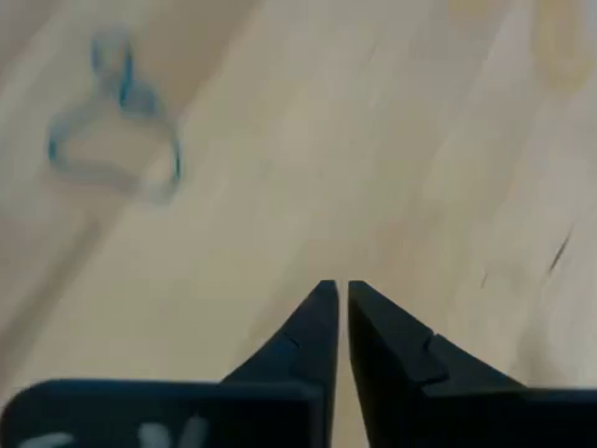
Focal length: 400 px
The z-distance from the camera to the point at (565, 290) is 249 millimetres.
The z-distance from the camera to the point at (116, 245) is 217 millimetres.
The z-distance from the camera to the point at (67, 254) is 212 millimetres.
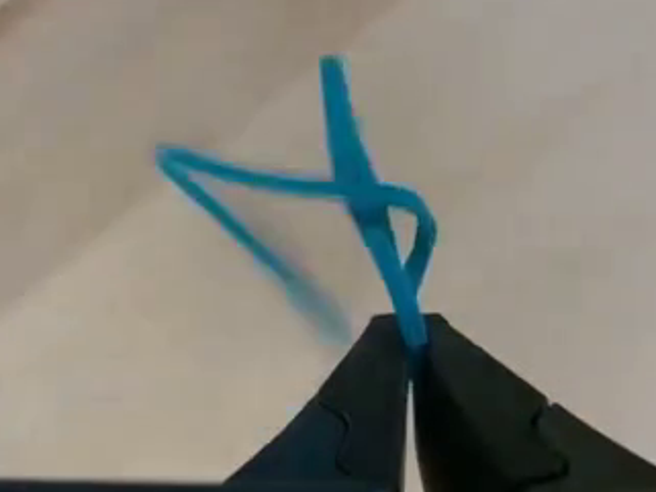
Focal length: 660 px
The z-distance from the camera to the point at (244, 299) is 158 millimetres.
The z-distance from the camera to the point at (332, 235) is 155 millimetres.
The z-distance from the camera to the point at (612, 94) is 149 millimetres.
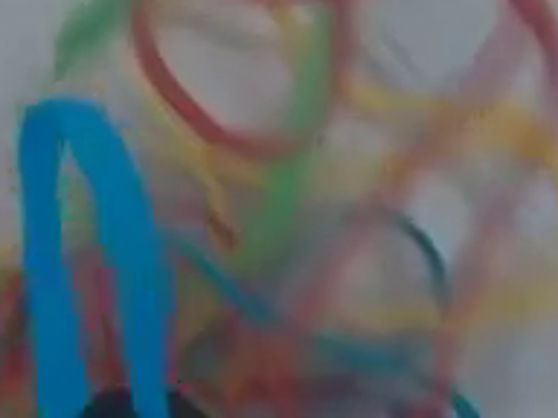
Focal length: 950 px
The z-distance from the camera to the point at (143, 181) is 173 millimetres.
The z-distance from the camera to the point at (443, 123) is 176 millimetres.
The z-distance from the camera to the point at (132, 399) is 94 millimetres.
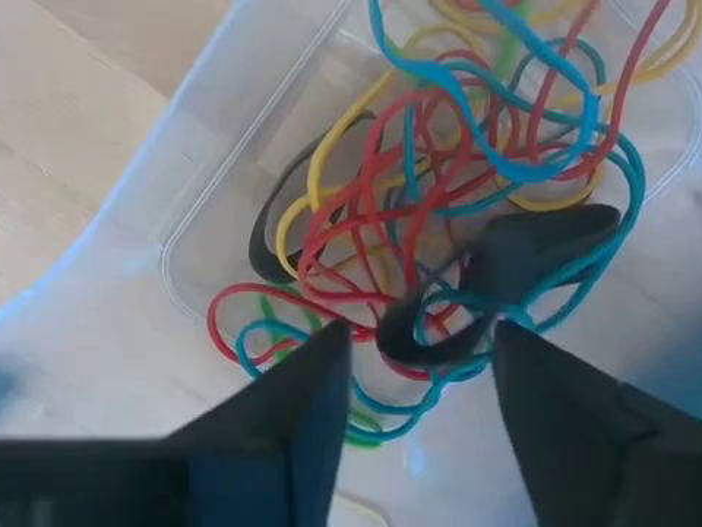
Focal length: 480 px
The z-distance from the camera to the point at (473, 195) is 145 millimetres.
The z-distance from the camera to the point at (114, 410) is 206 millimetres.
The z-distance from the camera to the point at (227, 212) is 171 millimetres.
